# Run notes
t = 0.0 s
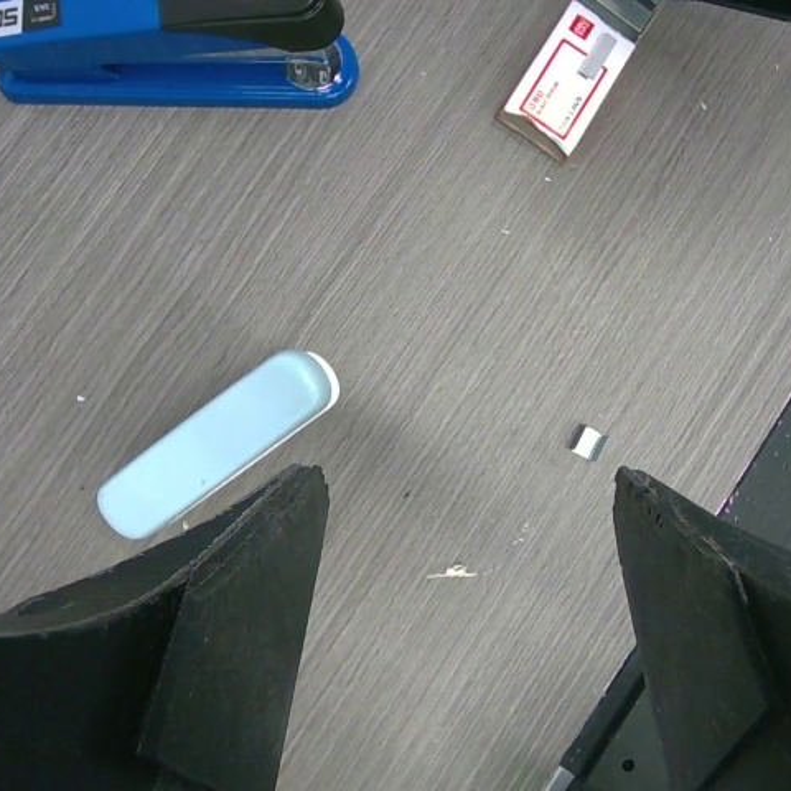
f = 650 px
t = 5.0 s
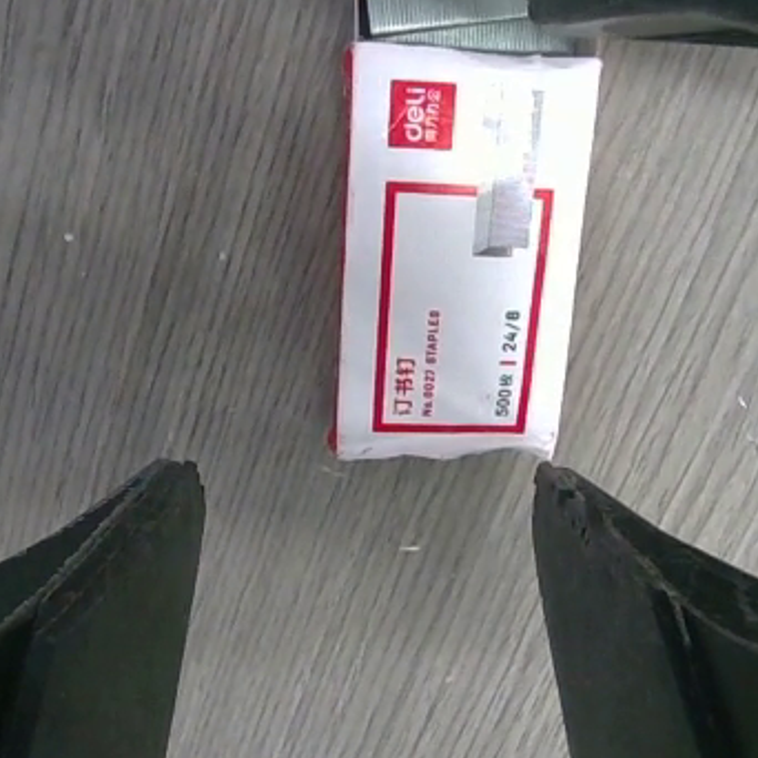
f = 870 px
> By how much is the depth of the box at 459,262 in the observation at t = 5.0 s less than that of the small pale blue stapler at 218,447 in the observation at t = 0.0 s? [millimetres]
108 millimetres
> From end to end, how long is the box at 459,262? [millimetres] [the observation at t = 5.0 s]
66 millimetres
